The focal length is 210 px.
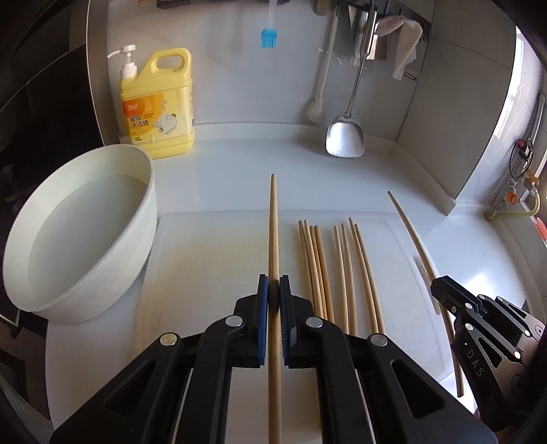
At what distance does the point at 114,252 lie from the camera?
0.464 feet

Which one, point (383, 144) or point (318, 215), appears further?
point (383, 144)

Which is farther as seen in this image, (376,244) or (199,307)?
(376,244)

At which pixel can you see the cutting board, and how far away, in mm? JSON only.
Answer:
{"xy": [212, 259], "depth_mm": 224}

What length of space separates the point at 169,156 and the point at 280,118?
0.26 metres

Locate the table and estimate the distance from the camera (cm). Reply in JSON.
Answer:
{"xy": [239, 150], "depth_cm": 40.4}

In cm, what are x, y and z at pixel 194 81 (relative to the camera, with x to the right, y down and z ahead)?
(-16.2, -30.3, 32.9)

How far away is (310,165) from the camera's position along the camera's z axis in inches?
15.57

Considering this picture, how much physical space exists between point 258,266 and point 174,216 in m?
0.14

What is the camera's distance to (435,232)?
320 mm

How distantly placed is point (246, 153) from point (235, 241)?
0.23 m

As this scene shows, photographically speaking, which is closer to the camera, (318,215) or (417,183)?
(318,215)

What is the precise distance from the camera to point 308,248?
24.0 centimetres

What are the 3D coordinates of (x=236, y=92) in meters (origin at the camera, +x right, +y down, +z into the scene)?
(-0.078, -0.288, 0.371)

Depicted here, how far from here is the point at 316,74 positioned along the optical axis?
35.8 centimetres

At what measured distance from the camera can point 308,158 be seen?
0.41 meters

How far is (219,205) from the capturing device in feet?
0.95

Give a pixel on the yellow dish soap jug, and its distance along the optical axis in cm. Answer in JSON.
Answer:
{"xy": [160, 106], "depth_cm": 28.2}

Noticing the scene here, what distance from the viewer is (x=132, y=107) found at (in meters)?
0.26

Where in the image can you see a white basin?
(81,239)

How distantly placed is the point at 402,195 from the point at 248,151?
1.103 ft
